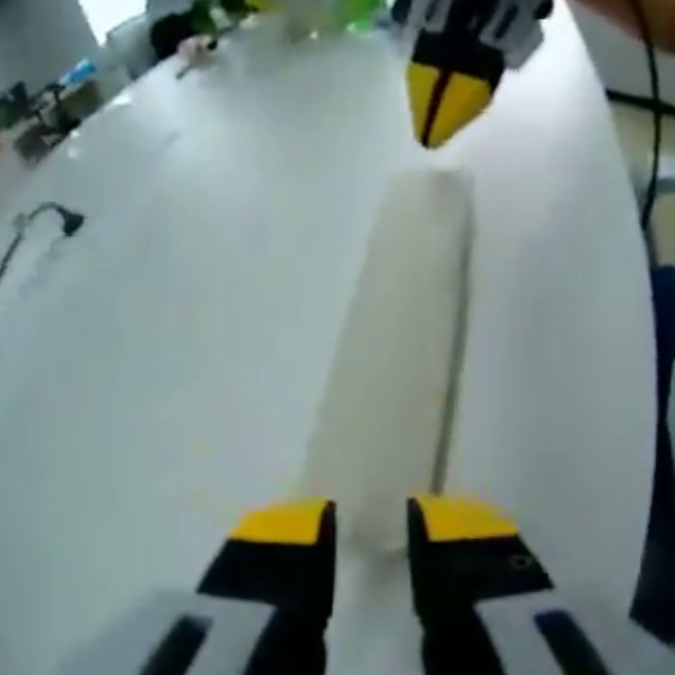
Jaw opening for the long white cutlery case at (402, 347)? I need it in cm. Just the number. 6.8
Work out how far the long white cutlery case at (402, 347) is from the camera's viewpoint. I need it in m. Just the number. 0.220
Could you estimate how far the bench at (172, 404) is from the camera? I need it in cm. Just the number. 22.5
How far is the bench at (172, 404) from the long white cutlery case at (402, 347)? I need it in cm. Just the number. 14.7
